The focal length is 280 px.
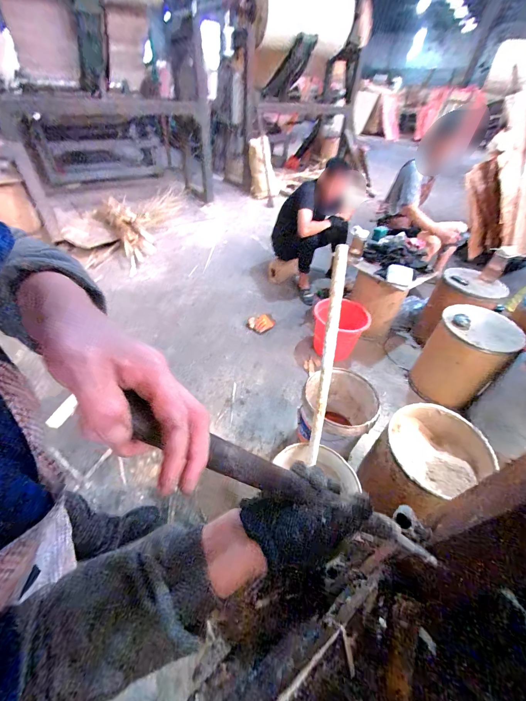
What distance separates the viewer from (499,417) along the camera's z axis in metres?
1.175

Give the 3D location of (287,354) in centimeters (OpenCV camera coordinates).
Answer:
(15.1, 2.2, 169.7)

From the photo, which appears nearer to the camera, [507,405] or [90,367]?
[90,367]

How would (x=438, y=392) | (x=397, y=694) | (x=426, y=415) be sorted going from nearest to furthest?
(x=397, y=694)
(x=426, y=415)
(x=438, y=392)

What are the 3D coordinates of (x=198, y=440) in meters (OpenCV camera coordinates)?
(-0.045, 0.063, 0.194)

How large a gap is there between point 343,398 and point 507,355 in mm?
698

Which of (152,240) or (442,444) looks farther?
(152,240)

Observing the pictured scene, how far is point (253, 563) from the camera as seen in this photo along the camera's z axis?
0.237 metres

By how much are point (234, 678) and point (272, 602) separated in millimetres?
188

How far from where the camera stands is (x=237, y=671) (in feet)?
2.518

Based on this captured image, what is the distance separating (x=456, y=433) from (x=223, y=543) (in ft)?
3.864

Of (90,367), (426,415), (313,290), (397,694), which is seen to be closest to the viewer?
(90,367)

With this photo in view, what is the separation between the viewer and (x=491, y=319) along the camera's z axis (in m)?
1.271

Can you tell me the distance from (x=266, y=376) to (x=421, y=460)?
844 millimetres

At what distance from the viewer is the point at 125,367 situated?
0.174m

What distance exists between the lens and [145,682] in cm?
77.3

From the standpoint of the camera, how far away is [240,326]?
1853 mm

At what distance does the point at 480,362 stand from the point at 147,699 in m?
1.647

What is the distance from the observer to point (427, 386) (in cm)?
147.1

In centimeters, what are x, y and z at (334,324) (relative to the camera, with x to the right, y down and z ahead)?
(24.9, -8.9, 97.0)

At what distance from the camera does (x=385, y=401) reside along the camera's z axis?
4.882ft

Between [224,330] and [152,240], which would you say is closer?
[224,330]

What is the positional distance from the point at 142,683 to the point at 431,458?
111.5 centimetres
